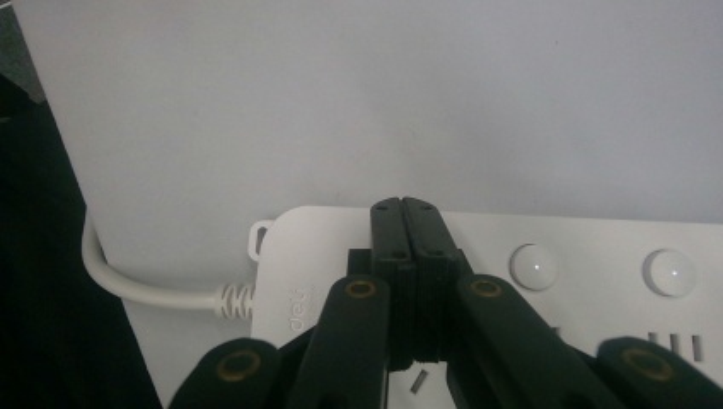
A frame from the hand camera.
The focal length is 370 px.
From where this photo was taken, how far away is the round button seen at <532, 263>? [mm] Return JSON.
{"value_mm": 117}
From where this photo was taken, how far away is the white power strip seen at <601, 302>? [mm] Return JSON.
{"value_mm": 115}
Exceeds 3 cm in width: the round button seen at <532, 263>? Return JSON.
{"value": false}
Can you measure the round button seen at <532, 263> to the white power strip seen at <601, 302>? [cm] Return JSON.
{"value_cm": 2.4}
